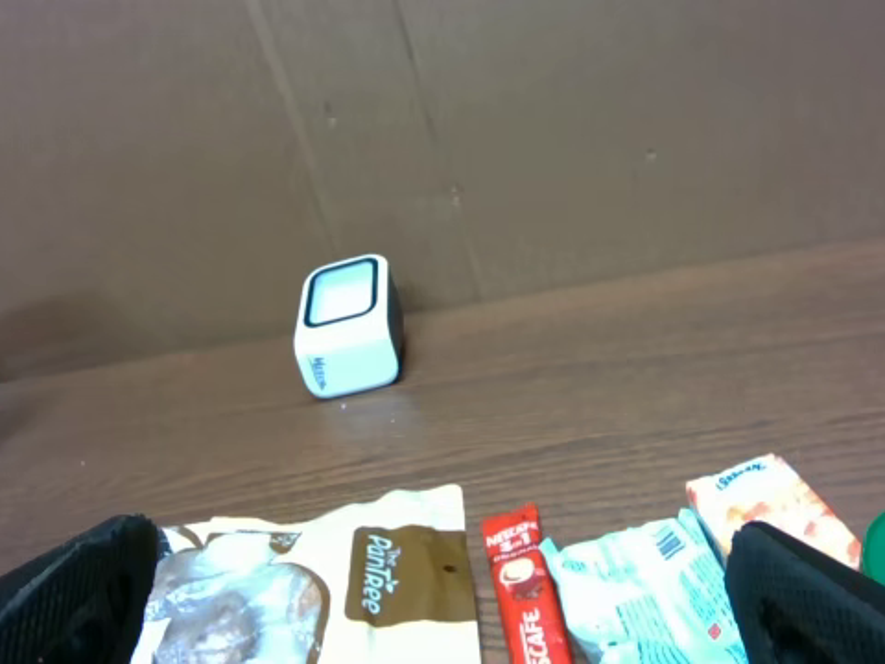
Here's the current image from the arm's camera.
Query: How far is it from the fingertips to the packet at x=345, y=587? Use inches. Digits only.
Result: 9.4
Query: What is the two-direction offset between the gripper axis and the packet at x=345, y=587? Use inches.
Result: 2.1 left; 7.0 down
